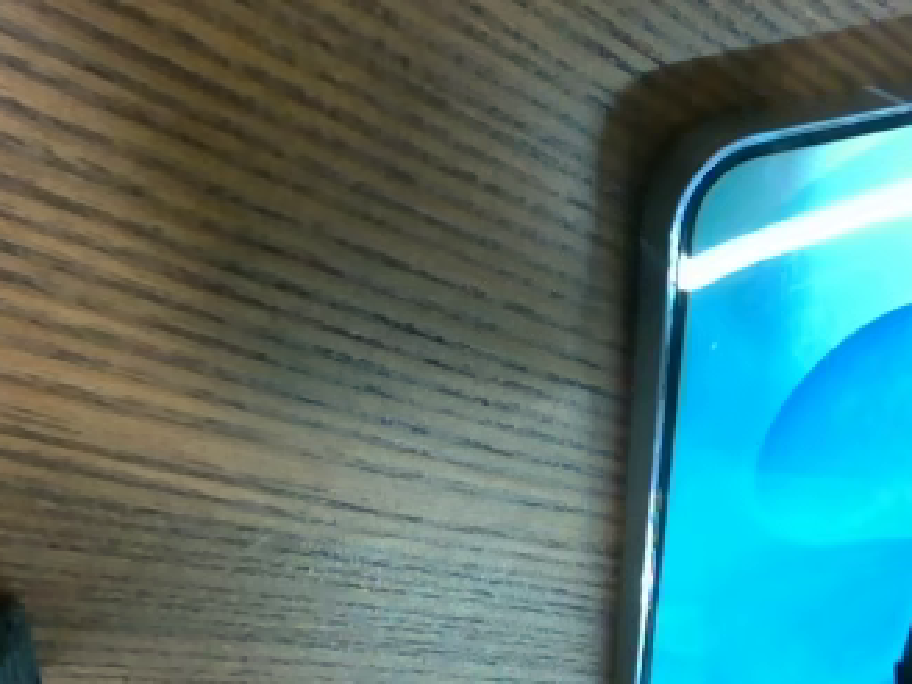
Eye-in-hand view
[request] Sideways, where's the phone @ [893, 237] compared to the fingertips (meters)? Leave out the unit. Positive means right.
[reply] 0.05
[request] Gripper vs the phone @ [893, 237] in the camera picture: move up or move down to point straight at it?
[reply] up
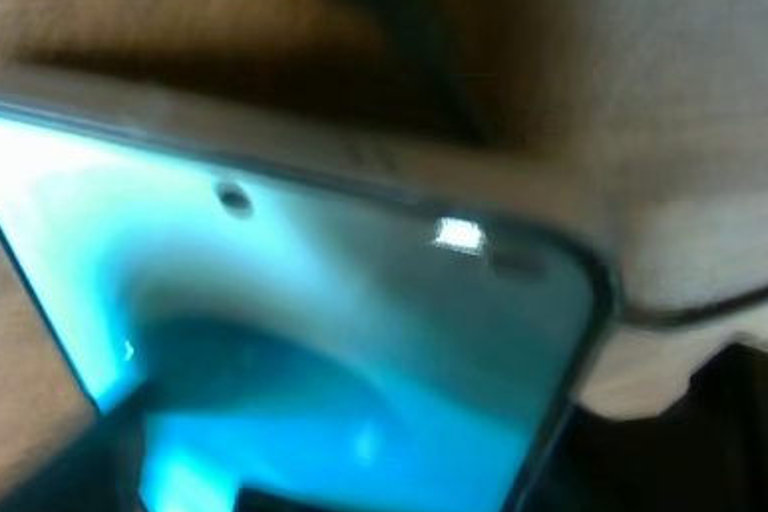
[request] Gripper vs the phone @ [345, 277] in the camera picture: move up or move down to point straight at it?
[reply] up
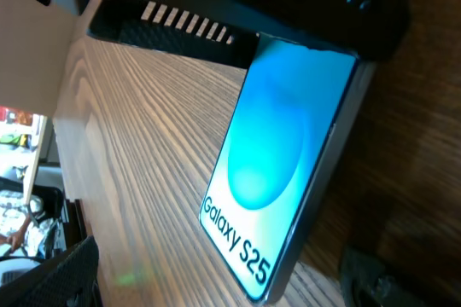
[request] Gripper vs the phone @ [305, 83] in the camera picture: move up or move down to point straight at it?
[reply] up
